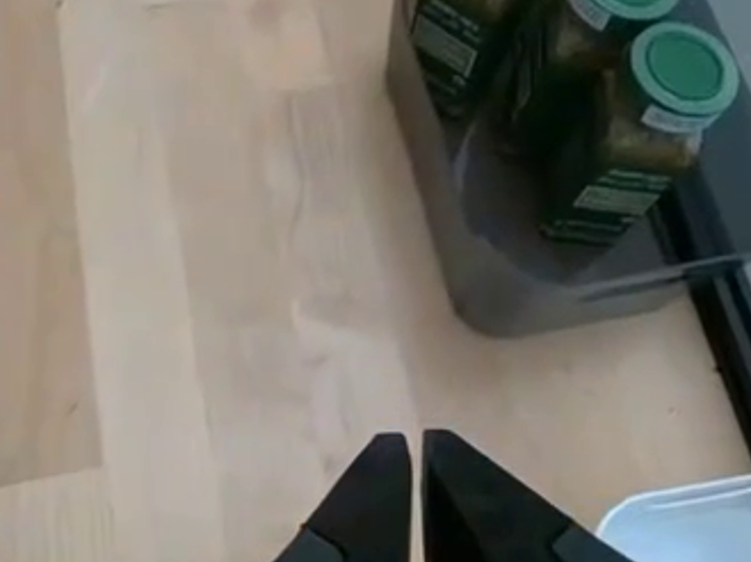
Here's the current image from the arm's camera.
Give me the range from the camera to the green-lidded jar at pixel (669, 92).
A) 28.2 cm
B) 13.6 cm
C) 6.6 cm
A) 28.2 cm
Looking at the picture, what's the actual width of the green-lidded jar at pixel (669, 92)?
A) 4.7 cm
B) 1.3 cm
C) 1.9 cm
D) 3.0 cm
A) 4.7 cm
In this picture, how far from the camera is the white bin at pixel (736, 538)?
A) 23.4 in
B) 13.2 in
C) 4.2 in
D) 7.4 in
B) 13.2 in
